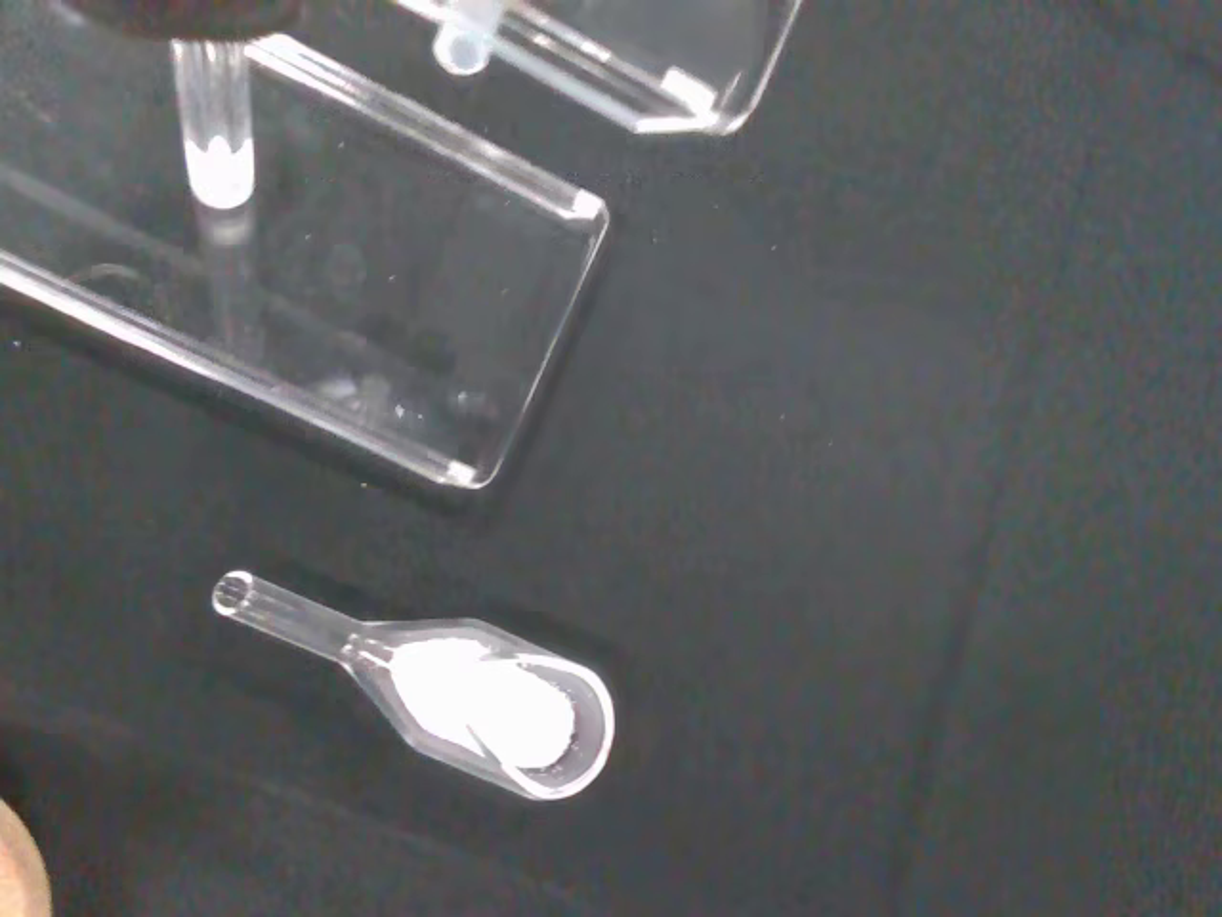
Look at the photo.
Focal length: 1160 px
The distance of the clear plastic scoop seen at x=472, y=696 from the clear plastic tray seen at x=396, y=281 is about 12 cm.
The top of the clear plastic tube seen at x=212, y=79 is 7 cm above the table.
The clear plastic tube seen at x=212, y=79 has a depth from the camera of 27 cm.
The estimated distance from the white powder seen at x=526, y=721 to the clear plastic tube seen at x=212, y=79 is 17 cm.
